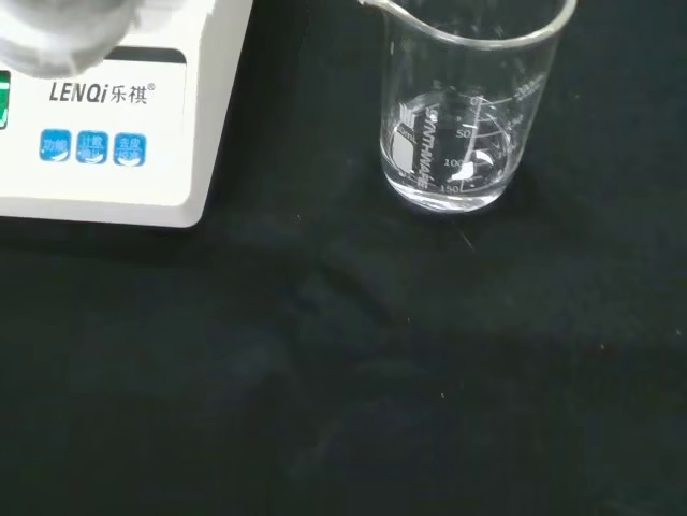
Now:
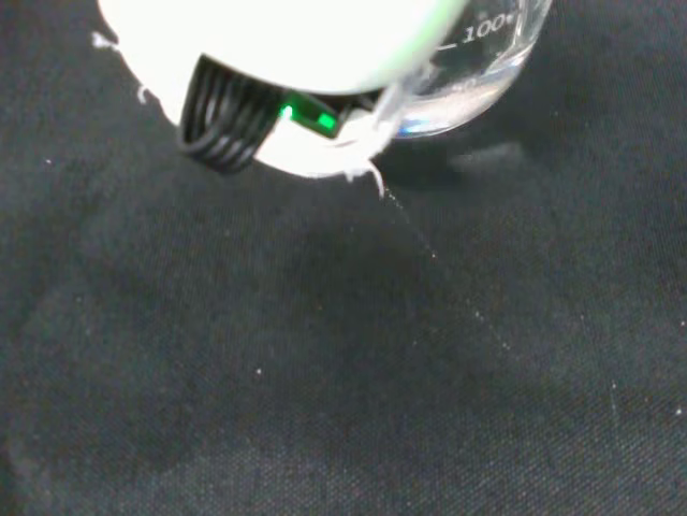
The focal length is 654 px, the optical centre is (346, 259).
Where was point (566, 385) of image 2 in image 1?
[551, 334]
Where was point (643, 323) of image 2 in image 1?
[590, 309]
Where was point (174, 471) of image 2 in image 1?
[370, 359]
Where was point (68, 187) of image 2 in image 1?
[308, 228]
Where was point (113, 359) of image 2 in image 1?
[338, 309]
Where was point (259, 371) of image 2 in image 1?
[406, 319]
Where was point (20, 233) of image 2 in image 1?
[288, 249]
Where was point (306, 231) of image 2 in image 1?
[427, 257]
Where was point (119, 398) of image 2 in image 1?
[343, 326]
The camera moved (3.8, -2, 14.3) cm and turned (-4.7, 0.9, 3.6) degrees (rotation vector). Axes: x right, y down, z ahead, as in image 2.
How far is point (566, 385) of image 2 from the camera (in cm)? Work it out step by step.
Match in image 1: (551, 334)
Lens distortion: small
Corrected for the turn = (551, 334) rotated by (4.7, -0.9, -3.6) degrees = (541, 267)
Shift in y = 267 - 385 = -118 px
Pixels from centre = 267 - 259 = 8 px
Depth = (focal length · move down - pixels from centre · move ahead) / shift = (654 · (-2) - 8 · 14.3) / (-118) = (-1308 - 114.4) / (-118) = -1422.4 / (-118) = 12.1 cm
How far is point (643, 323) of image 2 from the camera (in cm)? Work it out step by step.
Match in image 1: (590, 309)
Lens distortion: small
Corrected for the turn = (590, 309) rotated by (4.7, -0.9, -3.6) degrees = (579, 240)
Shift in y = 240 - 323 = -83 px
Pixels from centre = 240 - 259 = -19 px
Depth = (focal length · move down - pixels from centre · move ahead) / shift = (654 · (-2) - (-19) · 14.3) / (-83) = (-1308 - (-271.7)) / (-83) = -1036.3 / (-83) = 12.5 cm
